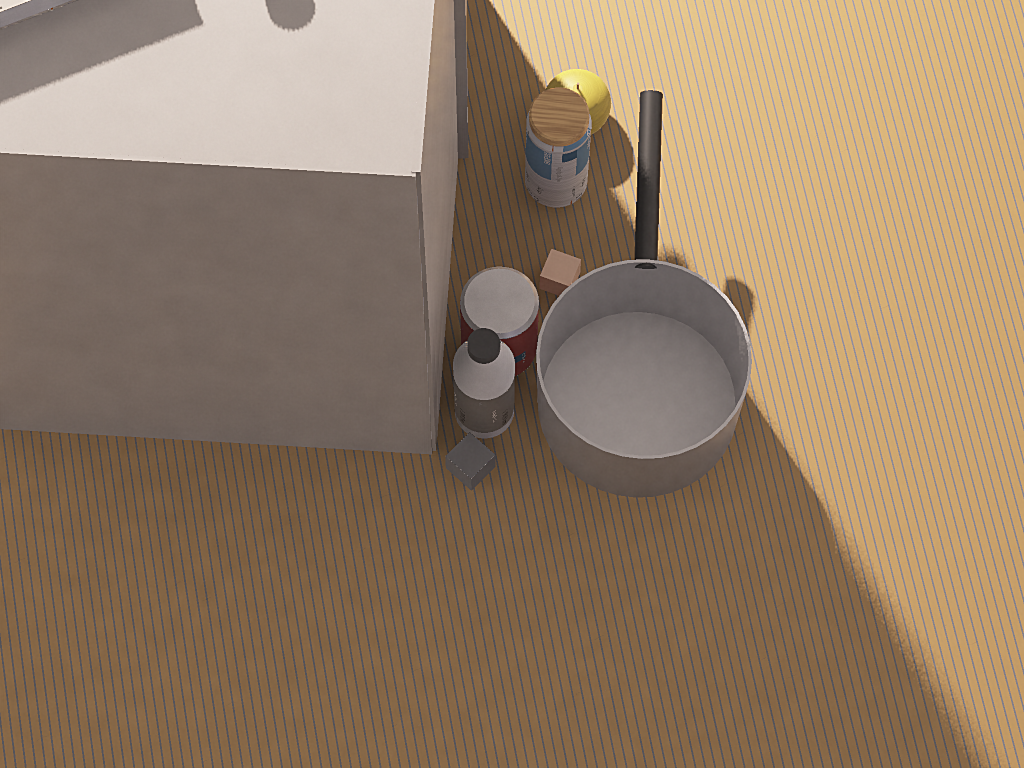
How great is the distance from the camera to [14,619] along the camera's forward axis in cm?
252.3

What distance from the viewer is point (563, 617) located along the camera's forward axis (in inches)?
99.49

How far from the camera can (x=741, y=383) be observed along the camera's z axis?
8.382 ft

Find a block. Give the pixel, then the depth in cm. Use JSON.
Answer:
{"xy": [470, 461], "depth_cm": 254.8}

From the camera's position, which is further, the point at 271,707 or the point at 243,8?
the point at 271,707

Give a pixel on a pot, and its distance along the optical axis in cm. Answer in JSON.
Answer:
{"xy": [642, 359], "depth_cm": 262.0}

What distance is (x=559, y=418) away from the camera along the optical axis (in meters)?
2.478

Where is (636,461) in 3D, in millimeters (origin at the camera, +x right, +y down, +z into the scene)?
(114, 71, 2473)

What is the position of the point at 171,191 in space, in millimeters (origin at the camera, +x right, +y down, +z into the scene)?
(-262, -148, 2078)

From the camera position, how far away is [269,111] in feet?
6.718

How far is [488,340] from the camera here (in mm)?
2448

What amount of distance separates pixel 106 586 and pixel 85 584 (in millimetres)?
20

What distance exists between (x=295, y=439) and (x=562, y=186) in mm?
360

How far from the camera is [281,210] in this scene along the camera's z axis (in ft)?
6.883

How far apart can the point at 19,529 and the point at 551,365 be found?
53.2 centimetres

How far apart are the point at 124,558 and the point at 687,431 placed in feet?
1.802

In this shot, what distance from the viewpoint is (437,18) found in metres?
2.145

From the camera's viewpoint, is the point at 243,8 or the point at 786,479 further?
the point at 786,479
